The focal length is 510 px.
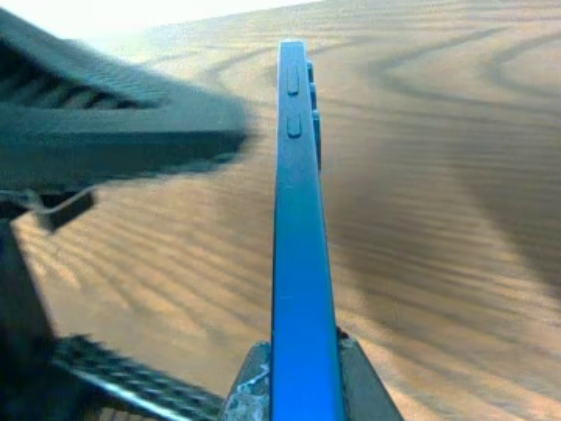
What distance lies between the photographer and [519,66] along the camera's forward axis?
1.134 feet

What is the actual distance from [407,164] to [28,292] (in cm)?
26.1

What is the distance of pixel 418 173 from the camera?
340mm

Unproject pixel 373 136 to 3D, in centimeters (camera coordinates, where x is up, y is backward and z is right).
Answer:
(5.6, -37.7, 7.0)

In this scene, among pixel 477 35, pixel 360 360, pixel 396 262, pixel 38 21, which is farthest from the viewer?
pixel 38 21

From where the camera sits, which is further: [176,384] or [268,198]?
[268,198]

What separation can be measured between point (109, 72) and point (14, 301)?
89 millimetres

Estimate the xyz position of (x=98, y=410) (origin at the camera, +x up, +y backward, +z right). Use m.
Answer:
(-0.061, -0.156, -0.055)

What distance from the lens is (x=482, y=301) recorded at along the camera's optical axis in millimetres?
275

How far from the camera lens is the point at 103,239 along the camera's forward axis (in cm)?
47.2

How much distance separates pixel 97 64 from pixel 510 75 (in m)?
0.33

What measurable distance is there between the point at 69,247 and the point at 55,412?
371 mm

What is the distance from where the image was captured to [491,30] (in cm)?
37.5

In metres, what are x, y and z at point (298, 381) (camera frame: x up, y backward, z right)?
(-0.024, -0.073, 0.003)

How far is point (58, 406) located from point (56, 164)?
103 mm

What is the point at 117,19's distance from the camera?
2.291 feet

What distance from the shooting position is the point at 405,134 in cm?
36.3

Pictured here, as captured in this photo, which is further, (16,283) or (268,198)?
(268,198)

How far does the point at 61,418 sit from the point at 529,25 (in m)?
0.38

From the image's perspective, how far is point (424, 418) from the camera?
0.850 ft

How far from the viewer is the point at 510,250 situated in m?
0.28

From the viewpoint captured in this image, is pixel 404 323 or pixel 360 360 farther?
pixel 404 323

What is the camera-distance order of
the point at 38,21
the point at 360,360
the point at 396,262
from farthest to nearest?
the point at 38,21 > the point at 396,262 > the point at 360,360
